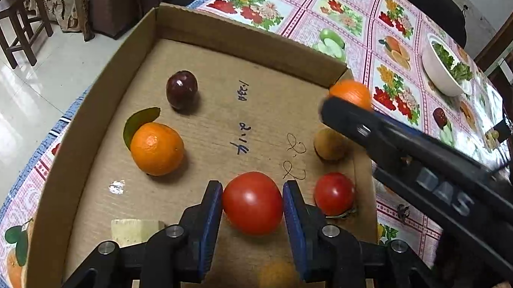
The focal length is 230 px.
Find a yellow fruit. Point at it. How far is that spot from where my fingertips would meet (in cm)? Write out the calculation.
Where the fingertips would meet: at (251, 188), depth ≈ 13.1 cm
Yellow fruit: at (331, 146), depth ≈ 18.2 cm
Forward = object depth - fingertip depth = 18.2 - 13.1 = 5.1 cm
Right of the fingertips ≈ 6.5 cm
Down from the fingertips ≈ -1.9 cm
Total distance = √(forward² + right² + down²) = √(5.1² + 6.5² + (-1.9)²) = 8.5 cm
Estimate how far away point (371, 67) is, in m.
0.30
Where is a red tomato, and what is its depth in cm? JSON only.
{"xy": [251, 200], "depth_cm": 11.1}
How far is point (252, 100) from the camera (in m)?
0.20
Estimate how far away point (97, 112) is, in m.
0.14
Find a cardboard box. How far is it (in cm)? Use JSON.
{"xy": [287, 76], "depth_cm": 23.2}
